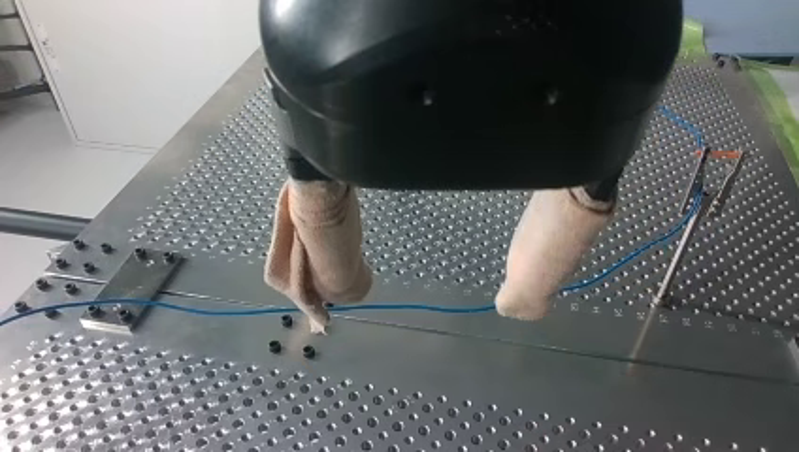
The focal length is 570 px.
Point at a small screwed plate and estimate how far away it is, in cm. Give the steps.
Pixel: (132, 290)
Edge pixels: (101, 331), (163, 250)
Size in pixels = sqrt((163 - 101)^2 + (331 - 250)^2) = 102 px
Physical size: about 10.2 cm
Depth = focal length * physical size / size in pixels = 570 * 10.2 / 102 = 57.0 cm
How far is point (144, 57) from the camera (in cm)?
170.7
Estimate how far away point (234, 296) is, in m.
0.540
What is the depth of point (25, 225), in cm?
66.7
